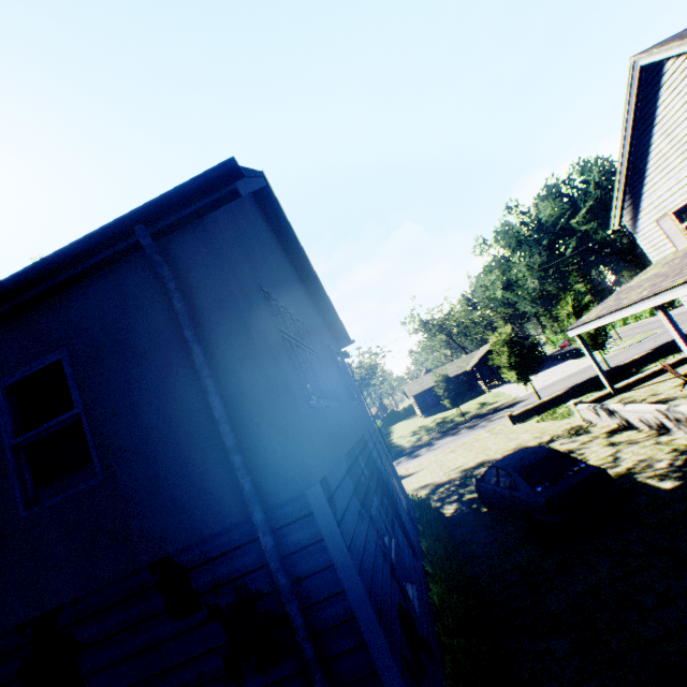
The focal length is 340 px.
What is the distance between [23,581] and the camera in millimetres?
3611

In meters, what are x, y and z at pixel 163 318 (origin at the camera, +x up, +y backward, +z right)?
(0.29, -3.89, -2.04)

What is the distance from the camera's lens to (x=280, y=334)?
5207mm

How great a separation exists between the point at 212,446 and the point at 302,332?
3762 mm

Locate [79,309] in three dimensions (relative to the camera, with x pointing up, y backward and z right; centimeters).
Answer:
(40, -407, -312)

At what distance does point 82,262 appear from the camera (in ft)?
12.6

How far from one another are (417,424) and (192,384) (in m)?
51.9

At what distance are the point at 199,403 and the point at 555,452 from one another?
893cm

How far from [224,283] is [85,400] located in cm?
205

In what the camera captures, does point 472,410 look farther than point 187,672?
Yes

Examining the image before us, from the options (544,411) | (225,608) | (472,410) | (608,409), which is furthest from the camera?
(472,410)

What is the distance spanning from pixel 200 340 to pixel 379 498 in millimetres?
4603

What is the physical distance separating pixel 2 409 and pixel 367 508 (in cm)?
477

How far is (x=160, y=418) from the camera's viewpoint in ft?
12.1

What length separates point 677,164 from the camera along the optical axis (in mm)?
13180

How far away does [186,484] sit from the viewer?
3535 mm

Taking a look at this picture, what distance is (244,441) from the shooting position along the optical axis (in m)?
3.52

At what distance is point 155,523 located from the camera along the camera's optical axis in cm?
351

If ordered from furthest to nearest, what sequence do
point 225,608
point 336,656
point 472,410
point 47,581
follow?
point 472,410, point 47,581, point 225,608, point 336,656

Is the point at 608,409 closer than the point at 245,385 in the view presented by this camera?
No

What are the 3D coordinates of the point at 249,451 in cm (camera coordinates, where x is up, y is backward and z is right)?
(-110, -350, -96)

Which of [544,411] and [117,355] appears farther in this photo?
[544,411]

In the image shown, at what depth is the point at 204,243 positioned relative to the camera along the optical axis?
398 centimetres
